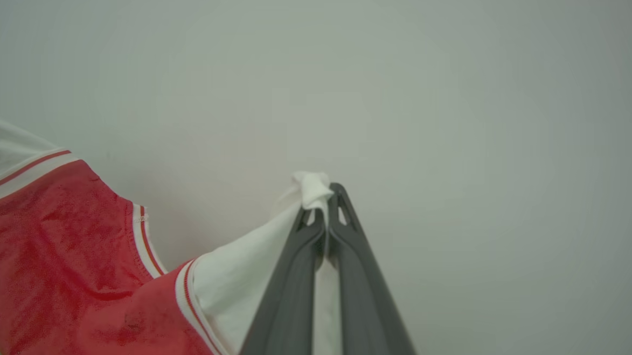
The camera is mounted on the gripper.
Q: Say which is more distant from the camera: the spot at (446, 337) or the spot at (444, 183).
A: the spot at (446, 337)
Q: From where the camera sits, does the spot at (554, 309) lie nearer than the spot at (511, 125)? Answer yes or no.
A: no
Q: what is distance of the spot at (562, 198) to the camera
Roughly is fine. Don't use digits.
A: two hundred sixty-nine millimetres
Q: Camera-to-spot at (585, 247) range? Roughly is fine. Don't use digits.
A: two hundred seventy-eight millimetres
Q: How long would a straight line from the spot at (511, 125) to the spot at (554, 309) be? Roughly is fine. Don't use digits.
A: two hundred forty-one millimetres
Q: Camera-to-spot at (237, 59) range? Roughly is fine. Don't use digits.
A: two hundred ninety-six millimetres
